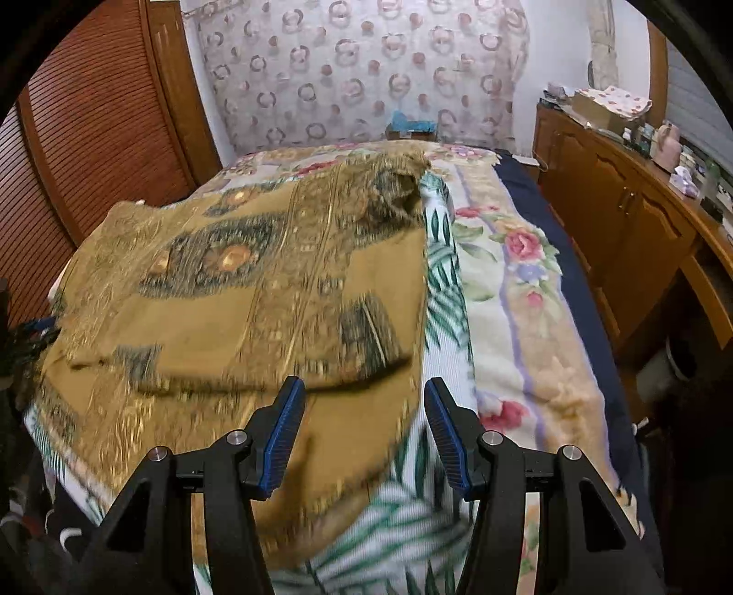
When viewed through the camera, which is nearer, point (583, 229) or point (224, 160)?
point (583, 229)

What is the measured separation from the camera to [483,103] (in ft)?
4.443

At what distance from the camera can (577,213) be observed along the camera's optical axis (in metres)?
1.113

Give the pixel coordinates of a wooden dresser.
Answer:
[632, 220]

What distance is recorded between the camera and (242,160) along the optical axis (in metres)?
1.253

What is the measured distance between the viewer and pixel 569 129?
0.996m

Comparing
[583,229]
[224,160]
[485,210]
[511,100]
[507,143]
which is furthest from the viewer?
[224,160]

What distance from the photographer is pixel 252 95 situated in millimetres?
1499

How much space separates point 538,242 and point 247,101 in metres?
2.093

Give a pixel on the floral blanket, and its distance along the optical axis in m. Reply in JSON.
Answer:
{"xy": [518, 275], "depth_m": 0.566}

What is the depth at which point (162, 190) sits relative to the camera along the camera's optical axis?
935 millimetres

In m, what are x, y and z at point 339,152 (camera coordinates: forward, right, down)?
(1.127, -0.110, -0.709)

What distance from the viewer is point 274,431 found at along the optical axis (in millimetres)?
76

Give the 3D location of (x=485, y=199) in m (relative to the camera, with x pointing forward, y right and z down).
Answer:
(0.778, 0.373, -0.348)

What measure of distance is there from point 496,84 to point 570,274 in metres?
1.542

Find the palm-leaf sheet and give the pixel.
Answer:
(445, 302)

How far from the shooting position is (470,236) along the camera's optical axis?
0.661 meters

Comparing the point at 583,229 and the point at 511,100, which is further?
the point at 511,100

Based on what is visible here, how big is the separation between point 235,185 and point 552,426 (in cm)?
127.7

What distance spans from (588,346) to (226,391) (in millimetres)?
603
